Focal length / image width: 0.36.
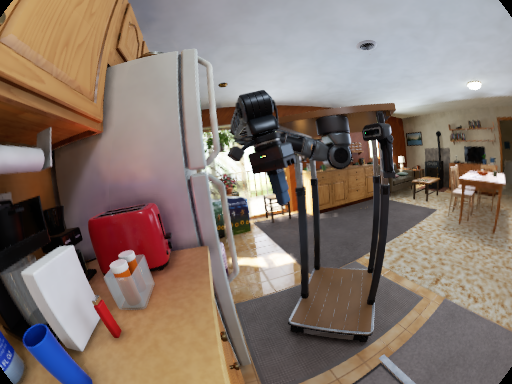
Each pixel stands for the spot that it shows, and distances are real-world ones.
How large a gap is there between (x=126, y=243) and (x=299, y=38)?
2.051 metres

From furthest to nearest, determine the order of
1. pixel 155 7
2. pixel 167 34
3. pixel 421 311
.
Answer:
pixel 167 34 → pixel 421 311 → pixel 155 7

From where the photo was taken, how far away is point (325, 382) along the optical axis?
1.940 ft

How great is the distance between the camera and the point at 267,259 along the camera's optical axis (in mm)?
2200

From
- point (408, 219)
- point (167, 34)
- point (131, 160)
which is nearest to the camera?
point (131, 160)

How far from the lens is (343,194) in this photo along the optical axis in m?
3.719

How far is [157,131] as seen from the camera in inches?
21.30

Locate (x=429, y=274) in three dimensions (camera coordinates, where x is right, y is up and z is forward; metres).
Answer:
(1.689, -0.803, 1.127)

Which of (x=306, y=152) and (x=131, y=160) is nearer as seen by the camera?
(x=131, y=160)

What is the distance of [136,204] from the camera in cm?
54.8

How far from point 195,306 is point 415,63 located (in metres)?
3.185

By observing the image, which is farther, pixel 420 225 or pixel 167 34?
pixel 420 225

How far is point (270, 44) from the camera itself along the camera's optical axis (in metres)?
1.467

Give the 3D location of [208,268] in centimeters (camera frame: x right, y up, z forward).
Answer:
(-12.8, -20.6, 46.3)

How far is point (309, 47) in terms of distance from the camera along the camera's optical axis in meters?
1.523

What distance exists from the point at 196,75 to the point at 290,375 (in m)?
1.532

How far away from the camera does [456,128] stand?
2.920 m

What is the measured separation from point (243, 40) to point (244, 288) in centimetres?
240.2

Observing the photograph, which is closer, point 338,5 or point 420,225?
point 338,5

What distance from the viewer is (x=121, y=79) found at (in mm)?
470

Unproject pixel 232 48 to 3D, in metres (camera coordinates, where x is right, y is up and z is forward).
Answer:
(-0.236, 1.438, 1.477)

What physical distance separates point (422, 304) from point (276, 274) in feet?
4.861

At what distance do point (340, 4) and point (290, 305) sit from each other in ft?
8.121
